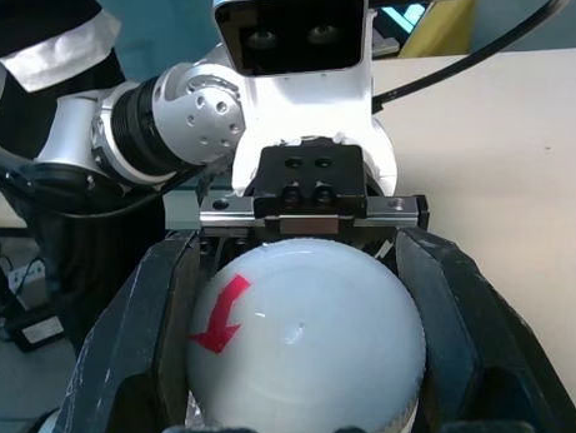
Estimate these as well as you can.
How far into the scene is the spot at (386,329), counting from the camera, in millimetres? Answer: 103
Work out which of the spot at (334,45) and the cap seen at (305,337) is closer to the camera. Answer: cap seen at (305,337)
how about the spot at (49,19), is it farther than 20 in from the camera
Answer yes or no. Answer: yes
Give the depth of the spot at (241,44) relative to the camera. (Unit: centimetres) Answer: 17.0
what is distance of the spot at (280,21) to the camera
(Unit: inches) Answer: 6.3
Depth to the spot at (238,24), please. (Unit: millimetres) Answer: 162
